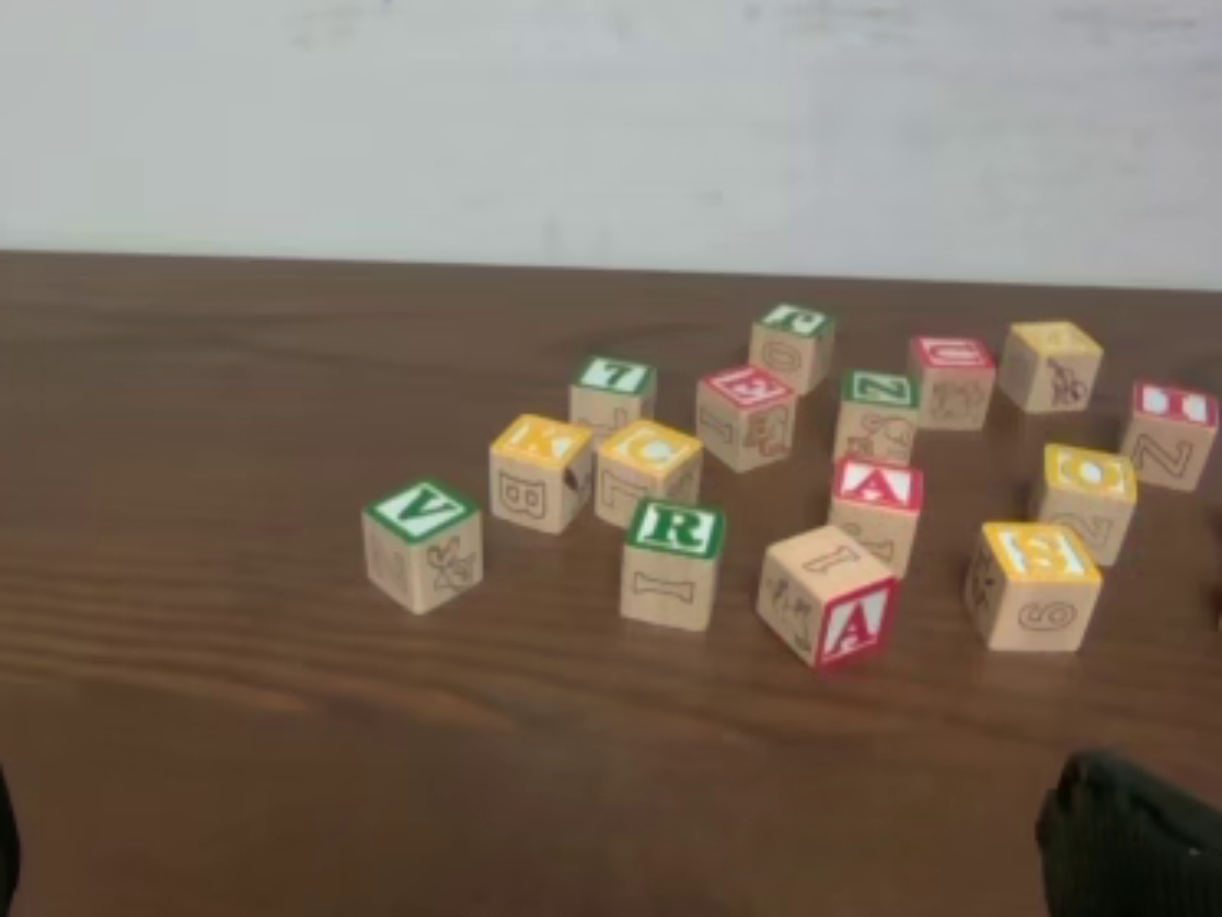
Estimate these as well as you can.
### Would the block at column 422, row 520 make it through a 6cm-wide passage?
Yes

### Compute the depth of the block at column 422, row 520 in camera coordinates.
Roughly 0.360m

